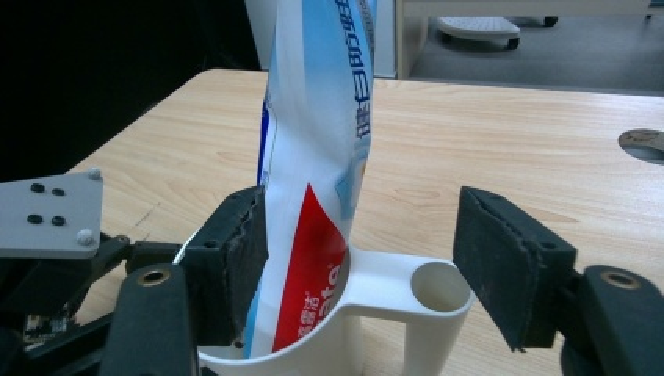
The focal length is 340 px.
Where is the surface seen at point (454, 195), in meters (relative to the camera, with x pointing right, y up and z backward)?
(0.101, -0.006, -0.278)

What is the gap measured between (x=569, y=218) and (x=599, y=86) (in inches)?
60.90

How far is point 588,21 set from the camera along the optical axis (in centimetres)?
182.9

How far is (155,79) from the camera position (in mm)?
1408

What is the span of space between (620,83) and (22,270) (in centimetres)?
187.4

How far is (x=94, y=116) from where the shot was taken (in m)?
1.251

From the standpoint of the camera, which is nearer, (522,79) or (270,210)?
(270,210)

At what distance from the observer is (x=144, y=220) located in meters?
0.307

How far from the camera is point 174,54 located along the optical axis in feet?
4.707

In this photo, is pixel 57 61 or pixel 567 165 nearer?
pixel 567 165

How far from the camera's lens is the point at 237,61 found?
1505 millimetres

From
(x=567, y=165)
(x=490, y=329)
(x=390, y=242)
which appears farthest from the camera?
(x=567, y=165)

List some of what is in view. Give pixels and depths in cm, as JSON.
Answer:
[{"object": "white cup", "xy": [392, 295], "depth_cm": 11.6}]

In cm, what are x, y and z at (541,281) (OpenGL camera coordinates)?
(4.1, -1.8, -6.6)

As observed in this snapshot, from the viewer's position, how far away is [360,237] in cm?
26.1

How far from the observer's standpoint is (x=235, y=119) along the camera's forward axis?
411 mm

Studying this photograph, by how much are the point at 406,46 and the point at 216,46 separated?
2.707 feet

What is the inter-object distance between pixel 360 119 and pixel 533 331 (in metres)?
0.070
